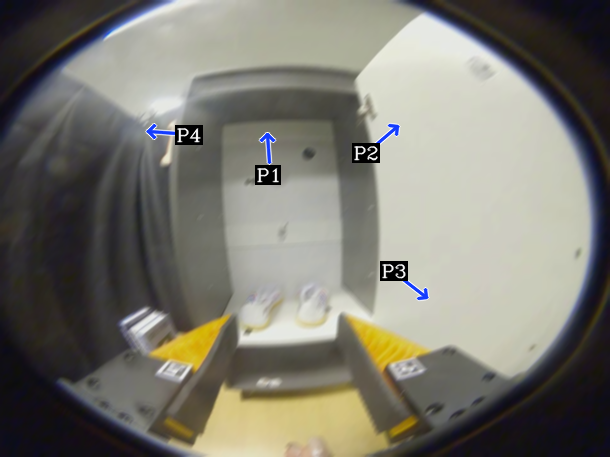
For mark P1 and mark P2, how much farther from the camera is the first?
Approximately 0.315 metres
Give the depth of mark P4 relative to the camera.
Approximately 0.746 metres
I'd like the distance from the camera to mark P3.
Approximately 0.237 metres
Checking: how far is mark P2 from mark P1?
Approximately 0.433 metres
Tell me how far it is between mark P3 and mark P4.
Approximately 1.313 metres
